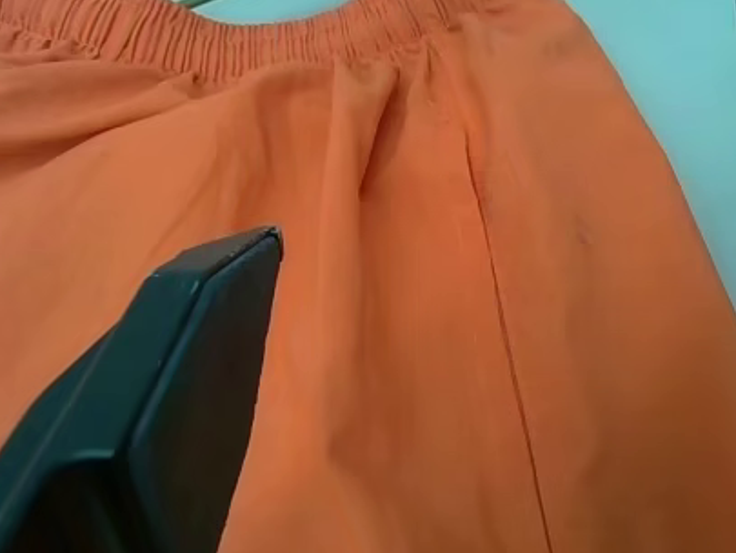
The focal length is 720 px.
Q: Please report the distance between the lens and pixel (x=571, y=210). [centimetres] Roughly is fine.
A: Close to 19 cm.
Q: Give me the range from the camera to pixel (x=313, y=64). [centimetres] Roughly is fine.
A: It's 24 cm away.
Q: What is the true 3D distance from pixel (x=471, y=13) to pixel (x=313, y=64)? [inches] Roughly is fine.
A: Just about 2 in.
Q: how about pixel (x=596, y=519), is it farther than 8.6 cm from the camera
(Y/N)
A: Y
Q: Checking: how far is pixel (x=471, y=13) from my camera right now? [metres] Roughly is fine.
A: Around 0.24 m.
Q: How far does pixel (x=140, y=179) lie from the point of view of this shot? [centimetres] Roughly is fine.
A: 22 cm, roughly.
